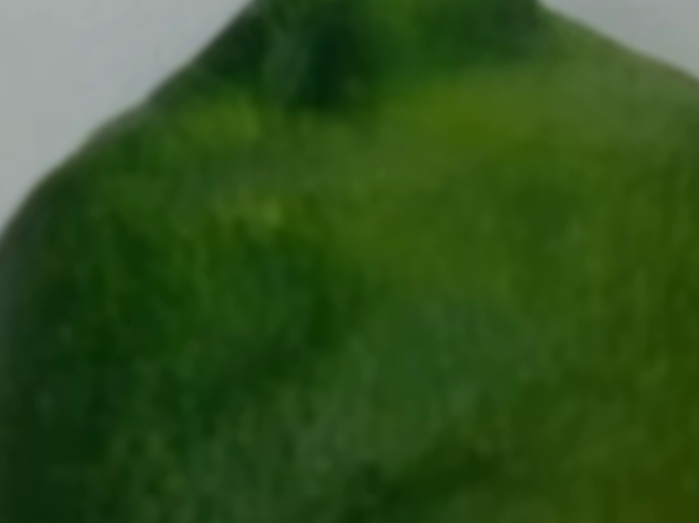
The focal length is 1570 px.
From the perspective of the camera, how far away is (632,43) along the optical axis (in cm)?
14.7

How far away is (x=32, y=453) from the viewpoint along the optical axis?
0.292ft

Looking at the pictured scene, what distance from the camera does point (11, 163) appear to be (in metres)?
0.146

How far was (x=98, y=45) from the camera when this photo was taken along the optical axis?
0.470ft
